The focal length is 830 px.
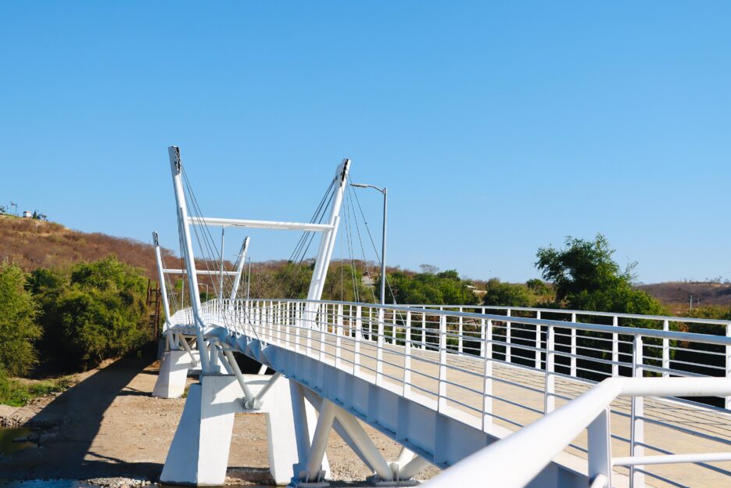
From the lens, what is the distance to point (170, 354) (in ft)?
188

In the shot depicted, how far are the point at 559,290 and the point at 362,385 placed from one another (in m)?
45.8

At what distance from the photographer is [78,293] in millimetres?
66769

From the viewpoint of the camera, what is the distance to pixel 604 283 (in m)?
54.6

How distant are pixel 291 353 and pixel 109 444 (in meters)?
21.1

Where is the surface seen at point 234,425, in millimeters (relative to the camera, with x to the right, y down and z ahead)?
(-6692, 9319, 42865)

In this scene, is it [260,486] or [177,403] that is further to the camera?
[177,403]

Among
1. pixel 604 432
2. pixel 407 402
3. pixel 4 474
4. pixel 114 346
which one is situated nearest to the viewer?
pixel 604 432

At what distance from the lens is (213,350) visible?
34182 mm

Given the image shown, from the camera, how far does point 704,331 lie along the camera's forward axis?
31486 millimetres

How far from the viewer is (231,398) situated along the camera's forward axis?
105 feet

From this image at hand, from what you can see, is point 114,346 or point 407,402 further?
point 114,346

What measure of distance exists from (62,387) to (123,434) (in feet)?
53.5

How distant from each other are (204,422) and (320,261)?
24.4 ft

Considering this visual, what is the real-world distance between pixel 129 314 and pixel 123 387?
14328 mm

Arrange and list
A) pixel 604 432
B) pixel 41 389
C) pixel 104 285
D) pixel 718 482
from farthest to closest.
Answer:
pixel 104 285, pixel 41 389, pixel 718 482, pixel 604 432

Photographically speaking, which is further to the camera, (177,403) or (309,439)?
(177,403)

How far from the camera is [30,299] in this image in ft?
209

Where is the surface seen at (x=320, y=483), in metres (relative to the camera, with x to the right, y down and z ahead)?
(-1.02, 5.51, 19.19)

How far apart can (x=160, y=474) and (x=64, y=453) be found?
5850 millimetres

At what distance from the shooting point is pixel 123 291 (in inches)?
2926

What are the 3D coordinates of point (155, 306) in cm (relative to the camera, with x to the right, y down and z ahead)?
(-1936, 579, 7699)

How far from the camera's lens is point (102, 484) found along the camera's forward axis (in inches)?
1173
